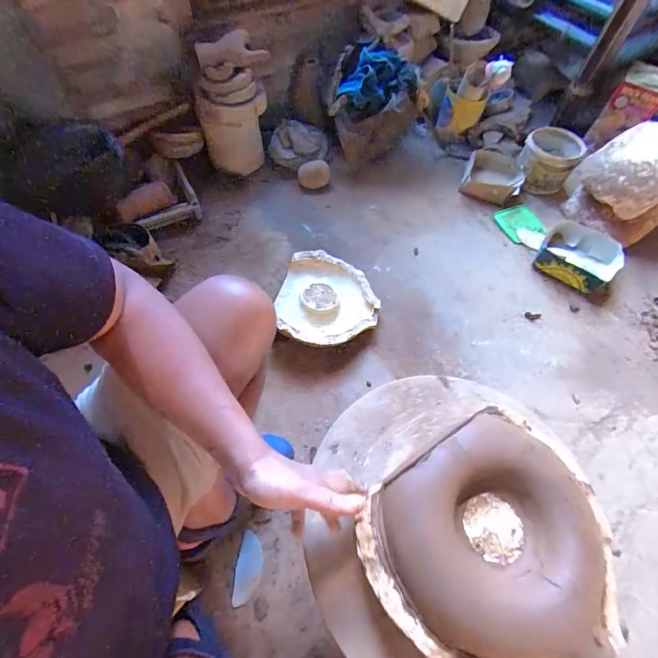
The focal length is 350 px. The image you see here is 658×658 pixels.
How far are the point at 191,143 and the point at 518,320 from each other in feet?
3.651

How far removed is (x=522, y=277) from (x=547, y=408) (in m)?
0.387

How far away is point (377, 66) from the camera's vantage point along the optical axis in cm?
103.3

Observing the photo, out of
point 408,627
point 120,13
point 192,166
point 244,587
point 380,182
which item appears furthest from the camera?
point 380,182

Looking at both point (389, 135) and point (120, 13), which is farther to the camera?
point (389, 135)

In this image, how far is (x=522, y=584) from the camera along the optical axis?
1.243ft

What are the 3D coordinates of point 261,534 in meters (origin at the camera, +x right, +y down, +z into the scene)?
(-0.134, 0.405, 0.699)

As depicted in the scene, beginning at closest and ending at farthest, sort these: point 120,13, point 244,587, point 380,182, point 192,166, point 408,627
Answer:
point 408,627, point 244,587, point 120,13, point 192,166, point 380,182

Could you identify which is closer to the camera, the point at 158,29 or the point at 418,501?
the point at 418,501

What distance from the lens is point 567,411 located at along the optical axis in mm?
839

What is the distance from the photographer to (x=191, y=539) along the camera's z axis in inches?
24.03

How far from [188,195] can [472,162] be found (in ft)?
3.167

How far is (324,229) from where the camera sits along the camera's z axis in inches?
42.96

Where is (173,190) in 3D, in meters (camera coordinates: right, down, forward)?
(-0.491, -0.437, 1.120)

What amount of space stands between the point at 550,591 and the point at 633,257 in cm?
106.6

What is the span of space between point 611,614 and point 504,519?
13.4 cm

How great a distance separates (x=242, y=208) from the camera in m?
1.085

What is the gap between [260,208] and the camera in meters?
1.091

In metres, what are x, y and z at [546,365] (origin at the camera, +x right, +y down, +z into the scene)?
(0.549, 0.091, 0.893)

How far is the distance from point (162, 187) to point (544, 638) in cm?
128.9

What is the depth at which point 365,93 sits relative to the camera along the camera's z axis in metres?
1.085

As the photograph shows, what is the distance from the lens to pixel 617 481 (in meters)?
0.769

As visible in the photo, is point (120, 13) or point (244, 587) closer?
point (244, 587)
